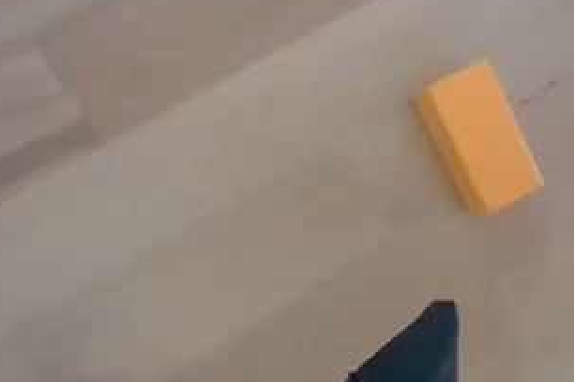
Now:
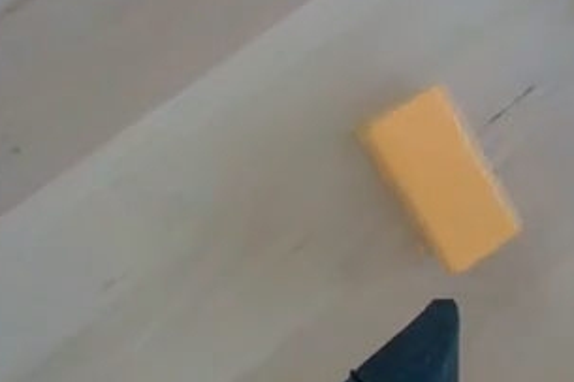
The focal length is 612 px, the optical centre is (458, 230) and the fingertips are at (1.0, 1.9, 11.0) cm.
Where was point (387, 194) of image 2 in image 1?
[434, 151]
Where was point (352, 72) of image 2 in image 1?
[416, 50]
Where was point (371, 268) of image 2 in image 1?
[414, 212]
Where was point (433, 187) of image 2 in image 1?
[475, 138]
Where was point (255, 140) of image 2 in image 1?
[332, 96]
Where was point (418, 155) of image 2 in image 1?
[466, 111]
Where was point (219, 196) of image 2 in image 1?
[297, 139]
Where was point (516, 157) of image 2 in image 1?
[539, 134]
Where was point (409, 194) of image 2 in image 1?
[455, 142]
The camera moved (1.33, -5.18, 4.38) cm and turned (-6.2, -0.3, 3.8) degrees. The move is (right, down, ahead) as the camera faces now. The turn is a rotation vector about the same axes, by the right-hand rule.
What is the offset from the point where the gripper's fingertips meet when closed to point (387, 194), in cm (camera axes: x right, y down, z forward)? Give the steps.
Match in image 1: (434, 151)
Lens distortion: small
Corrected for the turn = (434, 151) rotated by (6.2, 0.3, -3.8) degrees = (429, 84)
Disparity in y = 84 - 194 = -110 px
Pixels from centre = 84 - 230 = -146 px
Depth = (focal length * move down - pixels from centre * move ahead) / disparity = (612 * (-5.18) - (-146) * 4.38) / (-110) = (-3170.16 - (-639.48)) / (-110) = -2530.68 / (-110) = 23.0 cm
Right of the camera = (x - centre x) * depth / focal length = (387 - 458) * 23.0 / 612 = -2.7 cm
Down from the camera = (y - centre y) * depth / focal length = (194 - 230) * 23.0 / 612 = -1.4 cm
Offset = (right, down, depth) - fingertips = (-2.7, -1.4, 23.0) - (1.0, 1.9, 11.0) = (-3.7, -3.3, 12.0) cm
Would the fingertips close on that exact spot? no
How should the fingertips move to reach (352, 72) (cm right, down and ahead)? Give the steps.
Match in image 1: (416, 50)
Lens distortion: small
Corrected for the turn = (416, 50) rotated by (6.2, 0.3, -3.8) degrees = (403, -21)
Disparity in y = -21 - 72 = -93 px
Pixels from centre = -21 - 230 = -251 px
Depth = (focal length * move down - pixels from centre * move ahead) / disparity = (612 * (-5.18) - (-251) * 4.38) / (-93) = (-3170.16 - (-1099.38)) / (-93) = -2070.78 / (-93) = 22.3 cm
Right of the camera = (x - centre x) * depth / focal length = (352 - 458) * 22.3 / 612 = -3.9 cm
Down from the camera = (y - centre y) * depth / focal length = (72 - 230) * 22.3 / 612 = -5.8 cm
Offset = (right, down, depth) - fingertips = (-3.9, -5.8, 22.3) - (1.0, 1.9, 11.0) = (-4.9, -7.7, 11.3) cm
Would the fingertips close on that exact spot? no
